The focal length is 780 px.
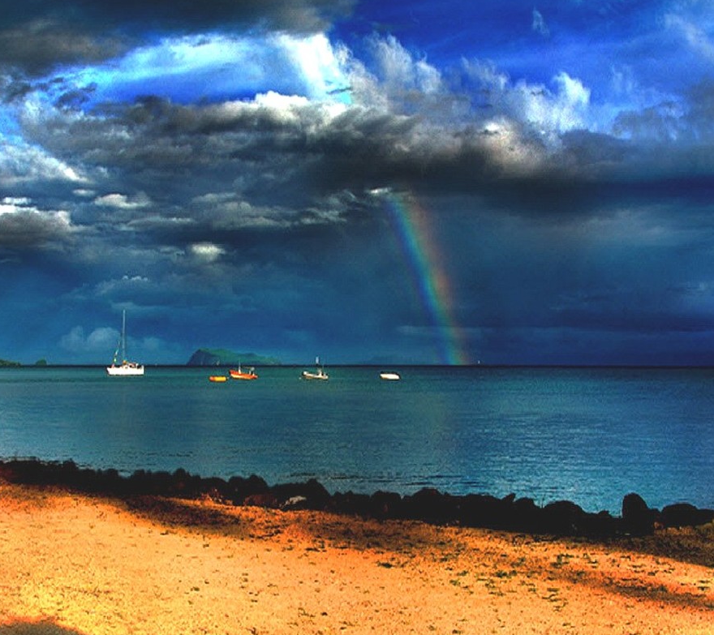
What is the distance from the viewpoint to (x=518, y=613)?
9.01 m

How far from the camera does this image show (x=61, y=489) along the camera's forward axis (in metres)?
18.3

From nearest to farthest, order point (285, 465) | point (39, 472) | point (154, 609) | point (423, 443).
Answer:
point (154, 609), point (39, 472), point (285, 465), point (423, 443)

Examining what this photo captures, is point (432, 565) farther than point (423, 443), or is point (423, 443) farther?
point (423, 443)

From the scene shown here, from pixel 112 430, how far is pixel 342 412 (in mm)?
23258

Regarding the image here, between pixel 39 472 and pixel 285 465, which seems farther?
pixel 285 465

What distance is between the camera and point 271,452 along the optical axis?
38411 mm

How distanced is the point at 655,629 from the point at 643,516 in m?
7.68

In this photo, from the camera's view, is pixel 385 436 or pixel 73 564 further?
pixel 385 436

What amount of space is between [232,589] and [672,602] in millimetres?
5563

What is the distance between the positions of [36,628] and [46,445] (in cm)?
3648

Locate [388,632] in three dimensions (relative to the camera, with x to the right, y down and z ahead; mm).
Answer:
(337, 3429, 8237)

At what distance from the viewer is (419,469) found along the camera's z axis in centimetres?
3188

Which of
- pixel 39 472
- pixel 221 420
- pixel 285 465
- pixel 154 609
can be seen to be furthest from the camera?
pixel 221 420

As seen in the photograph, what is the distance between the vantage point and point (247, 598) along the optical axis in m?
9.48

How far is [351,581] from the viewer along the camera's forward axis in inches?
419

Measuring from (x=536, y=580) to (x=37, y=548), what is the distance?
24.5 ft

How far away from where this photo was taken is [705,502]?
2499 centimetres

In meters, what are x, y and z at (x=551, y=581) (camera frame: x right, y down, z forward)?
(2.68, 3.68, 10.58)

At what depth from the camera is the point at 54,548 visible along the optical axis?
11843 mm

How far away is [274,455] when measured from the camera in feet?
121

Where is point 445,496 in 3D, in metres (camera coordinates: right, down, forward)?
(2.05, 4.22, 17.97)

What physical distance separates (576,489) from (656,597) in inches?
723
